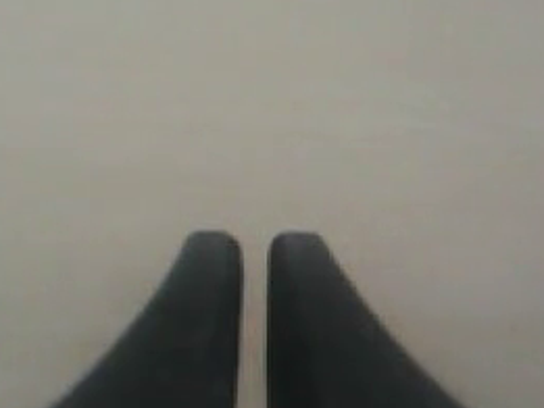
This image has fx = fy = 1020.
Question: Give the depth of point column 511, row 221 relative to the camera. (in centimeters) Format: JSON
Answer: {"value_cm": 42.4}

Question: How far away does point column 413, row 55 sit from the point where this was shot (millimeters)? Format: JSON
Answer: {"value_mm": 528}

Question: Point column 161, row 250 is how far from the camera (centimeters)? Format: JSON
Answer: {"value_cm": 41.7}

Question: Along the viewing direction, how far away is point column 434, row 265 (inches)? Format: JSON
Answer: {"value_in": 15.9}

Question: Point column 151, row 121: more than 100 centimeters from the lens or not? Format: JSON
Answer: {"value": false}

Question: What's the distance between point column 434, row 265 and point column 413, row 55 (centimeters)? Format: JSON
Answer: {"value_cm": 15.9}

